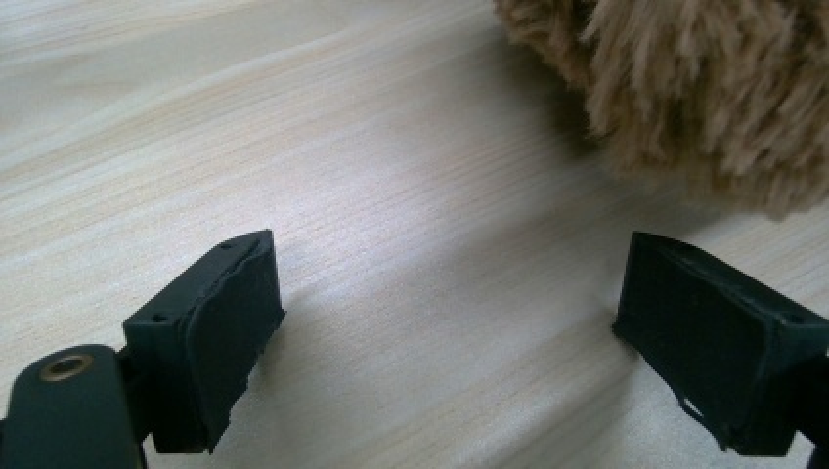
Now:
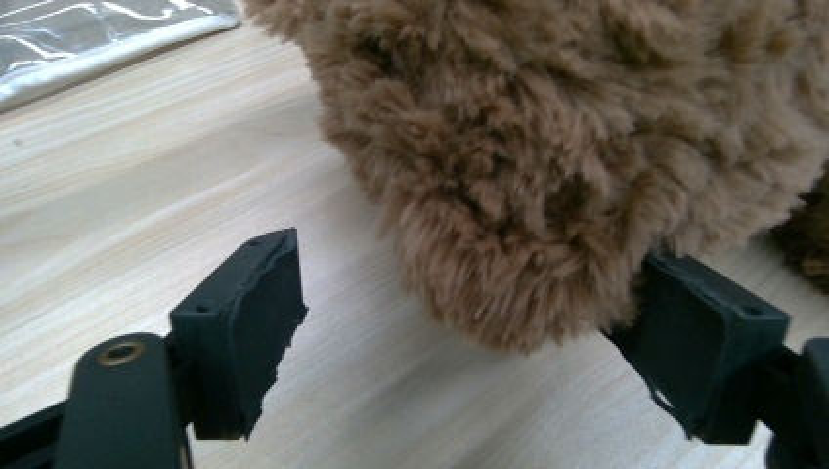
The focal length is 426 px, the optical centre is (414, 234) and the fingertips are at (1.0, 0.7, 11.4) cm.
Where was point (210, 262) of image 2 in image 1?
[288, 127]
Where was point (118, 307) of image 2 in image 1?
[184, 163]
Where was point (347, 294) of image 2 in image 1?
[435, 182]
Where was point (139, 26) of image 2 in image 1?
out of view
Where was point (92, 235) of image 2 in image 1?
[157, 85]
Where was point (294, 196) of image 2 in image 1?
[392, 63]
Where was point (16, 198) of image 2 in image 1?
[72, 40]
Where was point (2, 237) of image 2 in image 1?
[58, 79]
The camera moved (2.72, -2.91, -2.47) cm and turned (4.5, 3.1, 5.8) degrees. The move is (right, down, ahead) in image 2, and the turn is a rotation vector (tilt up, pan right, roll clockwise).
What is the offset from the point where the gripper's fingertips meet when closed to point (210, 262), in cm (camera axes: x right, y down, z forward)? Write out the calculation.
Same point in image 1: (288, 127)
Lens distortion: small
Corrected for the turn = (288, 127) rotated by (-4.5, -3.1, -5.8) degrees = (256, 175)
Shift in y = 175 - 262 = -87 px
Pixels from centre = 175 - 234 = -59 px
Depth = (focal length · move down - pixels from centre · move ahead) / shift = (426 · (-2.91) - (-59) · (-2.47)) / (-87) = (-1239.66 - 145.73) / (-87) = -1385.39 / (-87) = 15.9 cm
Right of the camera = (x - centre x) · depth / focal length = (210 - 414) · 15.9 / 426 = -7.6 cm
Down from the camera = (y - centre y) · depth / focal length = (262 - 234) · 15.9 / 426 = 1.0 cm
From the fingertips = (right, down, depth) - fingertips = (-7.6, 1.0, 15.9) - (1.0, 0.7, 11.4) = (-8.6, 0.3, 4.5) cm
Between the fingers? no
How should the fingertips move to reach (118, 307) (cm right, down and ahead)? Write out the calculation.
Same point in image 1: (184, 163)
Lens distortion: small
Corrected for the turn = (184, 163) rotated by (-4.5, -3.1, -5.8) degrees = (151, 221)
Shift in y = 221 - 307 = -86 px
Pixels from centre = 221 - 234 = -13 px
Depth = (focal length · move down - pixels from centre · move ahead) / shift = (426 · (-2.91) - (-13) · (-2.47)) / (-86) = (-1239.66 - 32.11) / (-86) = -1271.77 / (-86) = 14.8 cm
Right of the camera = (x - centre x) · depth / focal length = (118 - 414) · 14.8 / 426 = -10.3 cm
Down from the camera = (y - centre y) · depth / focal length = (307 - 234) · 14.8 / 426 = 2.5 cm
From the fingertips = (right, down, depth) - fingertips = (-10.3, 2.5, 14.8) - (1.0, 0.7, 11.4) = (-11.3, 1.8, 3.4) cm
Between the fingers? no
